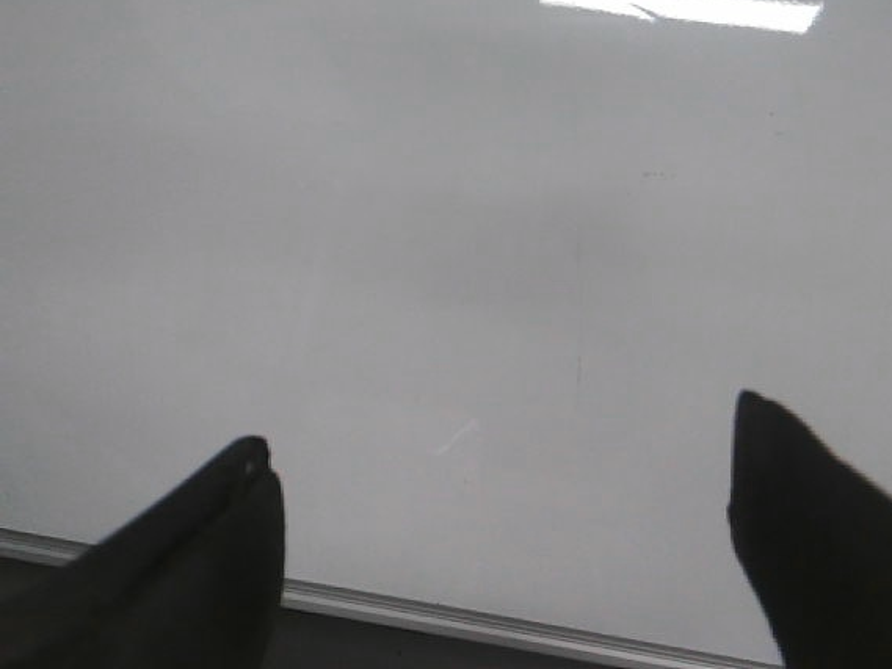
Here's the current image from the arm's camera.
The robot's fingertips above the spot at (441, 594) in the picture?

yes

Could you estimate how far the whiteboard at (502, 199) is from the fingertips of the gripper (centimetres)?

23.6 centimetres

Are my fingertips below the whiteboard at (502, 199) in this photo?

yes

